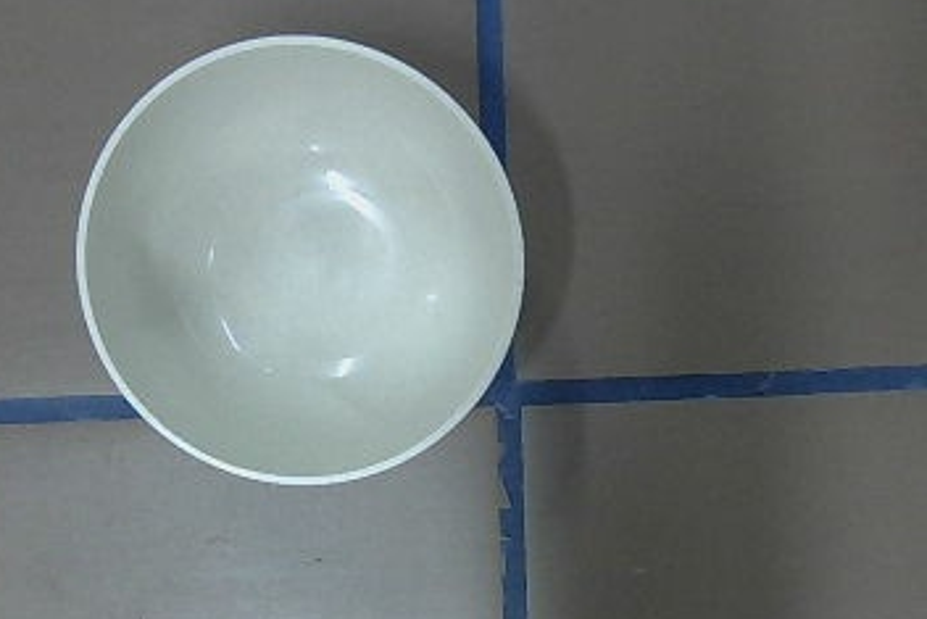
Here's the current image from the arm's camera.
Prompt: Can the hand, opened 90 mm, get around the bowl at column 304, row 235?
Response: No.

